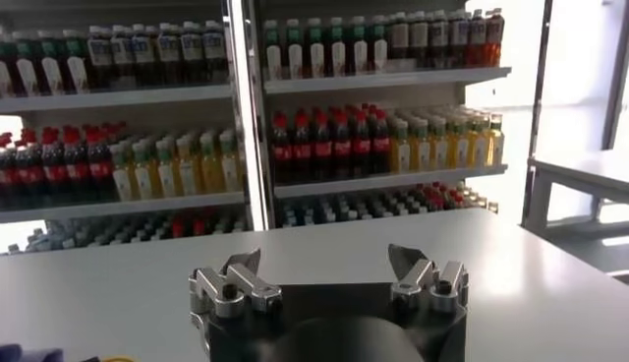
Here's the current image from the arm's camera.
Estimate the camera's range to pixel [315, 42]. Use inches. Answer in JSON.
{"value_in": 43.3}
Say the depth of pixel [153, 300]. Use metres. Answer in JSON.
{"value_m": 0.436}
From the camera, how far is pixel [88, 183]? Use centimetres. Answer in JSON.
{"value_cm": 110.6}
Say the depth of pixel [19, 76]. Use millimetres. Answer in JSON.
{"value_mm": 1038}
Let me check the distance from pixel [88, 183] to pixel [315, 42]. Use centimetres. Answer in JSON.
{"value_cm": 91.1}
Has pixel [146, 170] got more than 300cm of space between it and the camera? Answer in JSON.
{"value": false}
